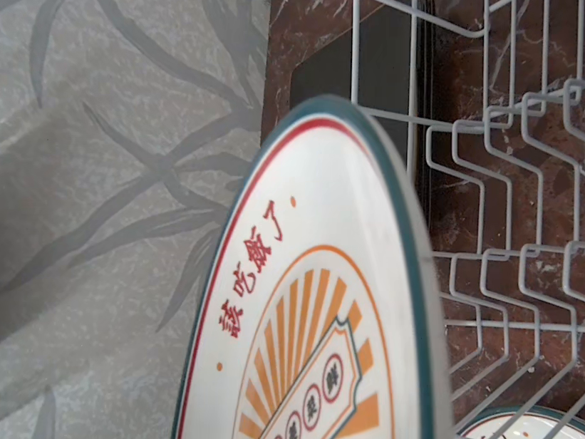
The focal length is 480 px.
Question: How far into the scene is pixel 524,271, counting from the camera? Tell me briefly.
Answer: The z-distance from the camera to pixel 524,271 is 339 mm.

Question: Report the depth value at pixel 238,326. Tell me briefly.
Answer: The depth at pixel 238,326 is 211 mm.

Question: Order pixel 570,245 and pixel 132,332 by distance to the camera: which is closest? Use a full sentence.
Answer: Between pixel 570,245 and pixel 132,332, the one closer to the camera is pixel 570,245.

